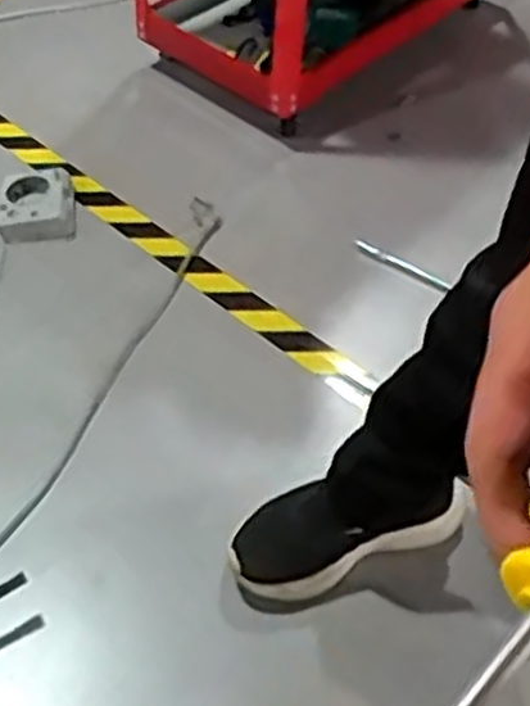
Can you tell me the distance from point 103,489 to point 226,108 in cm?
74.9

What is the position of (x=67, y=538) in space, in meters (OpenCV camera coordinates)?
(-0.218, 0.200, 1.031)

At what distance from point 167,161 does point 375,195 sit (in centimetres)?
33.1

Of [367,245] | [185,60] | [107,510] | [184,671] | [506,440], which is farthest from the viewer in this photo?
[185,60]

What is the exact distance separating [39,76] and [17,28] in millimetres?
173

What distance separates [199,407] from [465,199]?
0.564m

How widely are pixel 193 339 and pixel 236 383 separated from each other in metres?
0.083

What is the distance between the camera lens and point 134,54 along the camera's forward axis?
1602mm

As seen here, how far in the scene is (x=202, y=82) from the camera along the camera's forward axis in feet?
5.221

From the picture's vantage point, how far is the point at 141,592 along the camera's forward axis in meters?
1.013

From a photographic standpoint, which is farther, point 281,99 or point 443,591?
point 281,99

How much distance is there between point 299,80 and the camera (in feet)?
4.511

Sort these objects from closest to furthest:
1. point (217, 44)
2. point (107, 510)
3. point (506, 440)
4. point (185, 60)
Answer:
point (506, 440) → point (107, 510) → point (217, 44) → point (185, 60)

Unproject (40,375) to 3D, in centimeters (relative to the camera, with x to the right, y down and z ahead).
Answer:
(-30.7, 3.0, 124.9)

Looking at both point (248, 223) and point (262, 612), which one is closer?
point (262, 612)

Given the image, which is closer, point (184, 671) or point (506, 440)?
point (506, 440)

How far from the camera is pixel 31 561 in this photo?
3.292 ft

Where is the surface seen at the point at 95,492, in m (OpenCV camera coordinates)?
(-0.194, 0.156, 1.067)

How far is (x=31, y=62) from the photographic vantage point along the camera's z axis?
1.585 meters

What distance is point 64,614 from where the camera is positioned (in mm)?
984

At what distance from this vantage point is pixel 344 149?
147.3 centimetres

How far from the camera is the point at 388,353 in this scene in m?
1.309

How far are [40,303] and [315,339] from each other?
38.1cm
